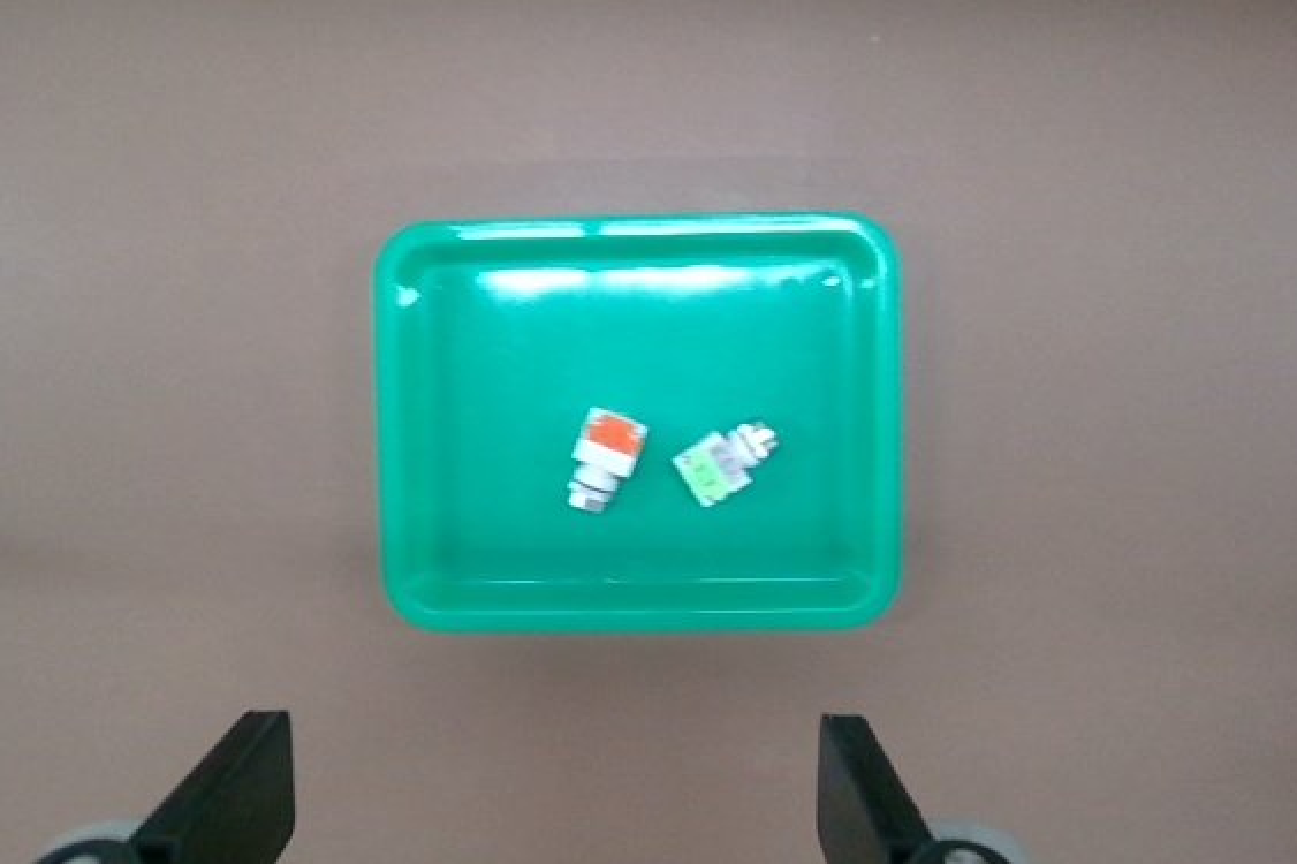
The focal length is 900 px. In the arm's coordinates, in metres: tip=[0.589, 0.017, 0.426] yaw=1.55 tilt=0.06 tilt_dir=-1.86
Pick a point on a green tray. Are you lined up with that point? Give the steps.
Green tray: pixel (696, 323)
Where the gripper would land: (635, 445)
Gap right in the picture ≈ 0.040 m
Gap up in the picture ≈ 0.078 m
Picture right, in the arm's axes = (cos(yaw), sin(yaw)) = (cos(1.55), sin(1.55)) = (0.021, 1.000)
Picture up, in the arm's axes = (-sin(yaw), cos(yaw)) = (-1.000, 0.021)
Move = gap right × picture right + gap up × picture up = 0.040 × (0.021, 1.000) + 0.078 × (-1.000, 0.021) = (-0.077, 0.042) m
New position = tip + move = (0.589, 0.017) + (-0.077, 0.042) = (0.512, 0.059) m
Length of the move = √((-0.077)² + 0.042²) = 0.088 m
Lined up (within 0.02 m)? 0.088 ≥ 0.02, so no
